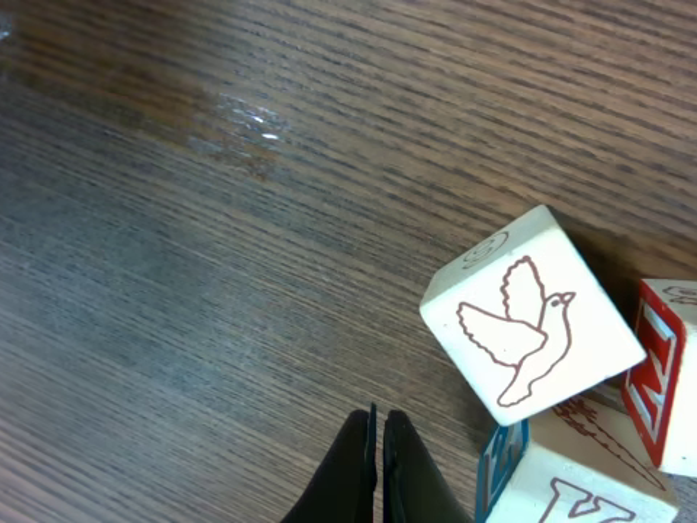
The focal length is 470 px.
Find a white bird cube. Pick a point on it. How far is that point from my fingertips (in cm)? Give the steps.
Where the fingertips would meet: pixel (377, 433), depth ≈ 9.5 cm
White bird cube: pixel (520, 314), depth ≈ 8.4 cm
Forward = object depth - fingertip depth = 8.4 - 9.5 = -1.1 cm
Right of the fingertips ≈ 2.5 cm
Down from the fingertips ≈ -2.5 cm
Total distance = √(forward² + right² + down²) = √((-1.1)² + 2.5² + (-2.5)²) = 3.7 cm
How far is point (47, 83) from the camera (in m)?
0.130
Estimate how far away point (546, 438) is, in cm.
9.3
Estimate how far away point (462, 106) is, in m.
0.106
